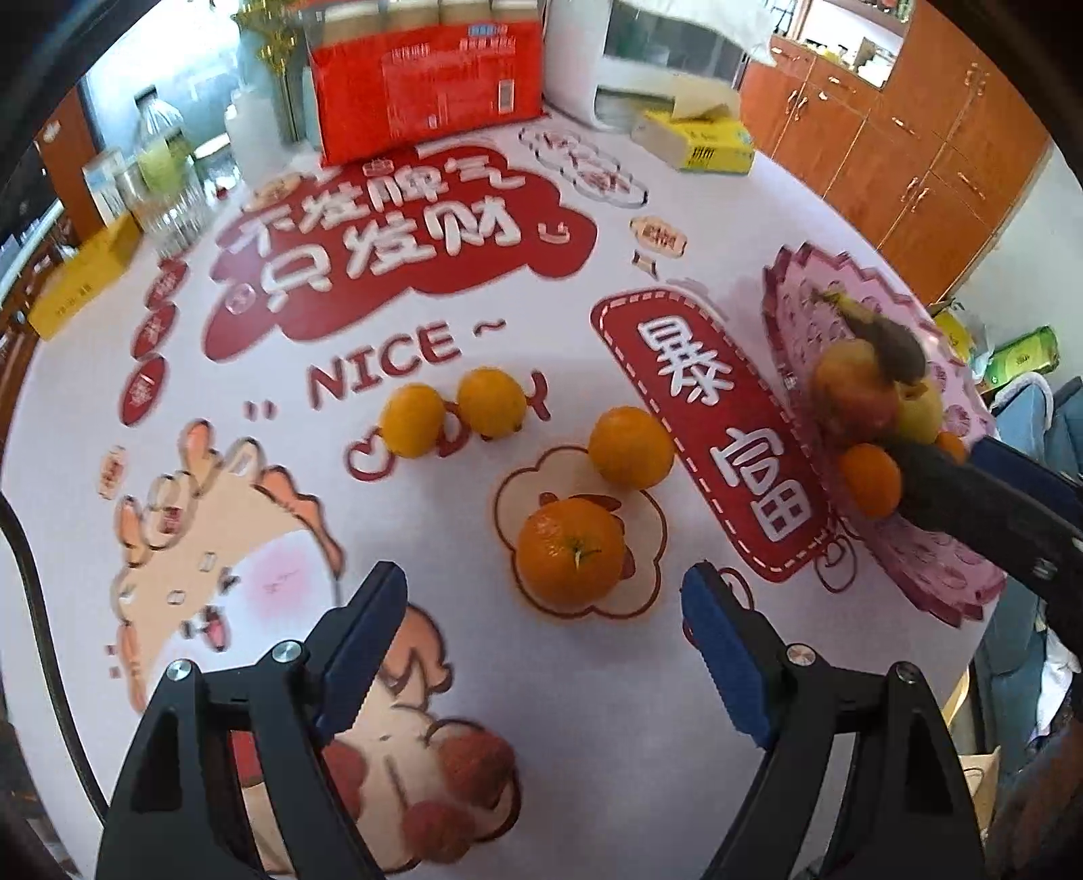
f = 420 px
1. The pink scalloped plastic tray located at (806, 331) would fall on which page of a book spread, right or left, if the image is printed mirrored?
left
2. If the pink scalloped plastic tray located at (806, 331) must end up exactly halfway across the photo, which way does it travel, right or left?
left
